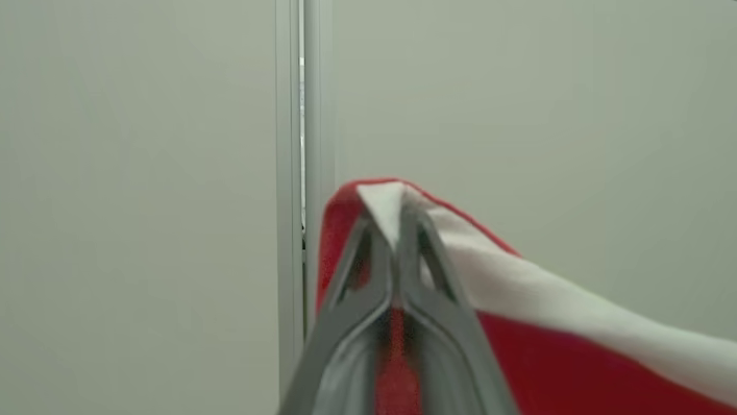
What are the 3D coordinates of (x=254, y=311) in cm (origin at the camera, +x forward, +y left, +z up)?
(61.3, 13.0, -12.1)

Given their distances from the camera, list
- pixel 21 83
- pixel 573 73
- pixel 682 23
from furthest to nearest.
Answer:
pixel 682 23 → pixel 573 73 → pixel 21 83

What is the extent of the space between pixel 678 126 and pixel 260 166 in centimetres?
78.8

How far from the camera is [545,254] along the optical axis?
2.549 feet

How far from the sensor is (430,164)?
718mm

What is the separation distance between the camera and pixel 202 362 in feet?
1.92

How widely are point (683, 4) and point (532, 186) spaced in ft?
1.86

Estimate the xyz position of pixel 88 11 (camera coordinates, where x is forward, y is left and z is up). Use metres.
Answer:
(0.577, 0.310, 0.217)

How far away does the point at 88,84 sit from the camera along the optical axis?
22.45 inches

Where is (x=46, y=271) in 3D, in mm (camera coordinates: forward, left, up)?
(538, 324, -65)

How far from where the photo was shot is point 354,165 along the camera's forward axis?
67.6 centimetres

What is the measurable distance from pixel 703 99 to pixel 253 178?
2.934 feet

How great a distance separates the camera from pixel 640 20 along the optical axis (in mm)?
915

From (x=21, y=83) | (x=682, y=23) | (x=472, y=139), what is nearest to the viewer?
(x=21, y=83)

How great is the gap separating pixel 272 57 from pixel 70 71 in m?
0.22

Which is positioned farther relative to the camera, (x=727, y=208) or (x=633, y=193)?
(x=727, y=208)

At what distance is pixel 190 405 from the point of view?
577 millimetres

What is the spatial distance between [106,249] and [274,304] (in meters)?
0.19

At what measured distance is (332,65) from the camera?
677 mm

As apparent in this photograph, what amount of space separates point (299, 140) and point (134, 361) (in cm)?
30.9

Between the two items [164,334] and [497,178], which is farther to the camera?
[497,178]

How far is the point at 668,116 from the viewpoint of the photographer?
0.92m
